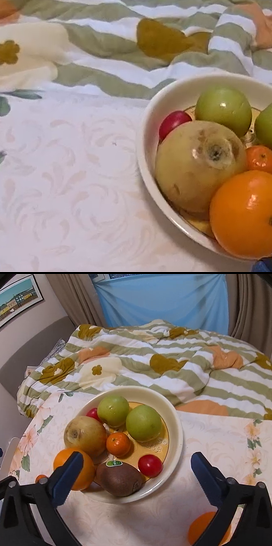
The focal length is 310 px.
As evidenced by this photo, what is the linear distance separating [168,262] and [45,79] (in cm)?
50.6

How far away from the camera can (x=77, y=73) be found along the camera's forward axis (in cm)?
63.3

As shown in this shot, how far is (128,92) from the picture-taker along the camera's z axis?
59.3cm

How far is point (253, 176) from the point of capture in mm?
183

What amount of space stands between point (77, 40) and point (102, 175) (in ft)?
1.585

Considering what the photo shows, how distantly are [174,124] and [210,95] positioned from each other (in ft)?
0.140

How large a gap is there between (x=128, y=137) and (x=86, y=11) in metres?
0.575

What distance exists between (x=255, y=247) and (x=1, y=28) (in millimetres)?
712

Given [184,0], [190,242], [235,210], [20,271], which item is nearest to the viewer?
[235,210]

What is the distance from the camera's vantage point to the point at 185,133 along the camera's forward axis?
0.221 metres

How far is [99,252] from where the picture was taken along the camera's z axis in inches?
8.86

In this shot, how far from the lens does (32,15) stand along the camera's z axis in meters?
0.762

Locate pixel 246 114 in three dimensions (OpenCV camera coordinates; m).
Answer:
(0.100, -0.021, 0.264)

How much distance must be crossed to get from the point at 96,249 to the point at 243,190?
122 millimetres

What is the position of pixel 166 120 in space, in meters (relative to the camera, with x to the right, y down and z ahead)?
(0.028, -0.014, 0.277)

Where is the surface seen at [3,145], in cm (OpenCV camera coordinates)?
(-13.1, 0.7, 28.4)

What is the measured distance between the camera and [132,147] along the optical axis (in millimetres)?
291

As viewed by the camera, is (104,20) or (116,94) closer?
(116,94)

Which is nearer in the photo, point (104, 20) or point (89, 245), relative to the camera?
point (89, 245)

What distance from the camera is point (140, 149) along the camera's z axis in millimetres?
247

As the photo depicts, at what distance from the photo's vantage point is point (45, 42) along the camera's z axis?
0.650m

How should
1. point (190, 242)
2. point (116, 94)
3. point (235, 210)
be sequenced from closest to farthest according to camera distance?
point (235, 210) → point (190, 242) → point (116, 94)

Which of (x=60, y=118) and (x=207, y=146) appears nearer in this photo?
(x=207, y=146)
